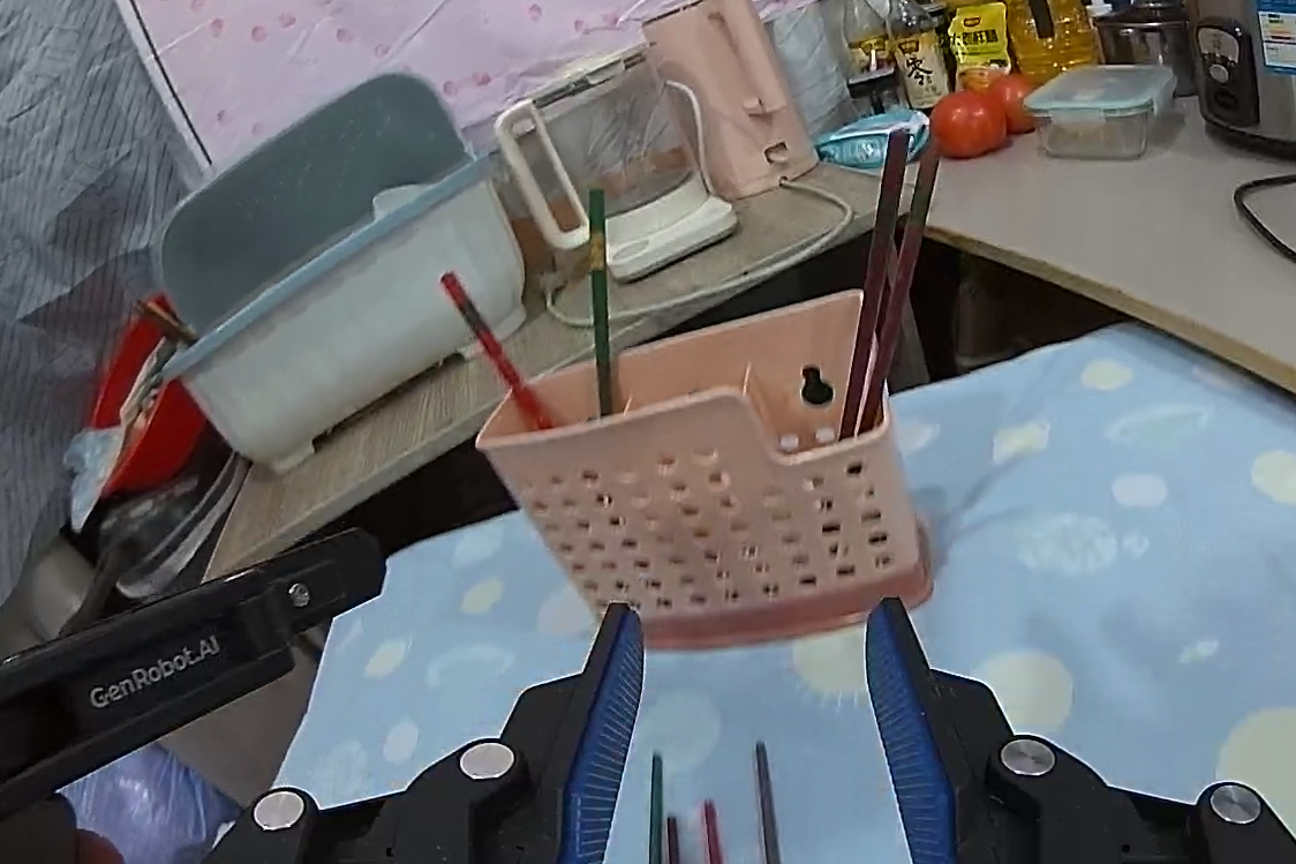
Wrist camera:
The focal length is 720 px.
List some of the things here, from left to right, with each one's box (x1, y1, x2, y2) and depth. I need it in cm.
1. white dish storage box: [166, 159, 525, 472], 60.5 cm
2. pink plastic basket: [479, 293, 932, 648], 31.5 cm
3. chopstick: [838, 127, 910, 439], 27.1 cm
4. chopstick: [854, 135, 941, 434], 29.6 cm
5. red tomato: [929, 90, 1009, 158], 72.7 cm
6. yellow seasoning packet: [948, 2, 1011, 76], 81.4 cm
7. red tomato: [984, 72, 1035, 135], 74.5 cm
8. clear plastic food container: [1024, 65, 1175, 159], 58.0 cm

